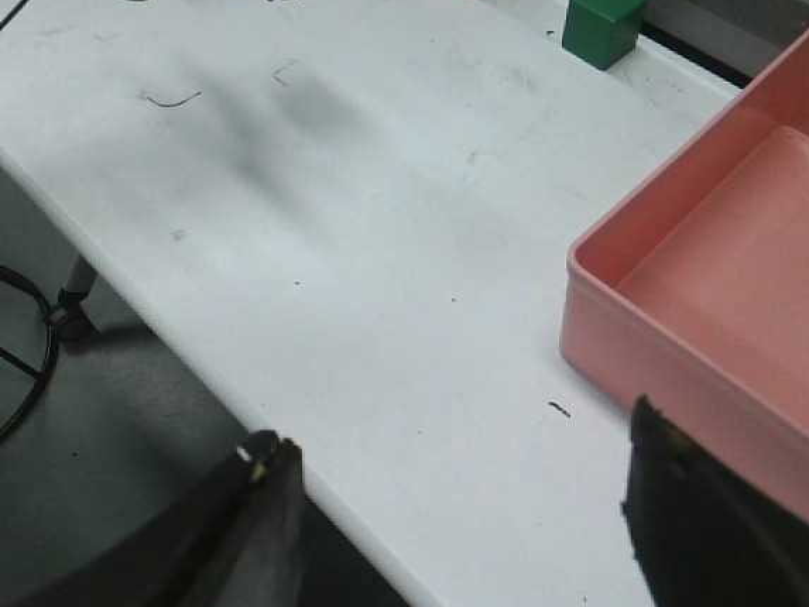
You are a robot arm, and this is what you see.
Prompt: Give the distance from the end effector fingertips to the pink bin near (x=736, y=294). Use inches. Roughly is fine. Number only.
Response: 16

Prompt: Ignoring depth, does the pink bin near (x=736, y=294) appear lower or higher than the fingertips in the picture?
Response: higher

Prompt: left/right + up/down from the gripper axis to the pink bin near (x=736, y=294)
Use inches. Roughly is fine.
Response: right 8 / down 4

